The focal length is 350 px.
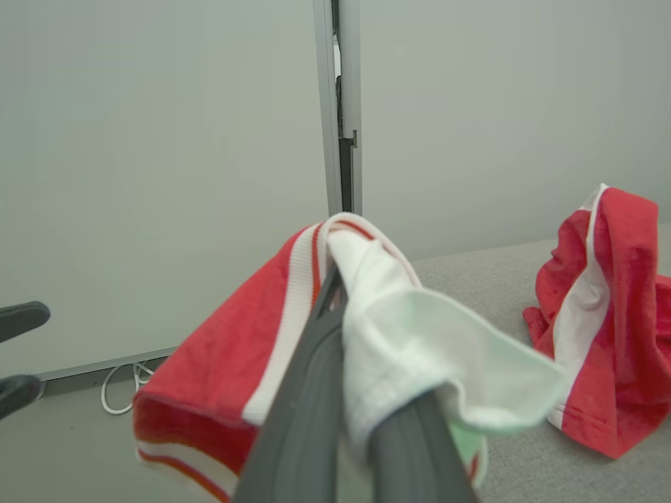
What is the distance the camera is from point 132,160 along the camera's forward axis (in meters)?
0.599

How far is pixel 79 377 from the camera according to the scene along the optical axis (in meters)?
0.817

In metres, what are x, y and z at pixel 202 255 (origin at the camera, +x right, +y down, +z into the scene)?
(-0.264, 0.008, 0.698)

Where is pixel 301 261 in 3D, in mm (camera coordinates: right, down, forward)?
(-10, 3, 103)

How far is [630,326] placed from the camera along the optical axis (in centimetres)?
19.8

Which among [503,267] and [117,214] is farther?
[117,214]

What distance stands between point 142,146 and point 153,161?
0.094ft

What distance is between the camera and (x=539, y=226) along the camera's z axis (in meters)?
0.853

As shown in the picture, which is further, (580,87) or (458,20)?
(580,87)

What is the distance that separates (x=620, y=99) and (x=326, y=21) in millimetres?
708

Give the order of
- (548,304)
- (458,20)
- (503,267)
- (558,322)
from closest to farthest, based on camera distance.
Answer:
1. (558,322)
2. (548,304)
3. (503,267)
4. (458,20)

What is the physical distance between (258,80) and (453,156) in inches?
16.36

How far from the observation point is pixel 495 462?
8.42 inches

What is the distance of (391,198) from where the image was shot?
73.6cm

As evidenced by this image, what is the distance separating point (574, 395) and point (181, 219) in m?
0.650

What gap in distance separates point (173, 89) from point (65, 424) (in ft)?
2.251

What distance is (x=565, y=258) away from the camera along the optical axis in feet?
0.875

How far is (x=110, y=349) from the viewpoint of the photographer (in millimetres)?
737

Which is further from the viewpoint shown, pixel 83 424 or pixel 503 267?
pixel 83 424

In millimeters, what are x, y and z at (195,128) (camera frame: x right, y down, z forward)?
(-241, -211, 600)

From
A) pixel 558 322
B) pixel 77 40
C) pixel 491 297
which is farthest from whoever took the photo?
pixel 77 40

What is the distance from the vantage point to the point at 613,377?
8.01 inches

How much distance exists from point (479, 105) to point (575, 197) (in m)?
0.394
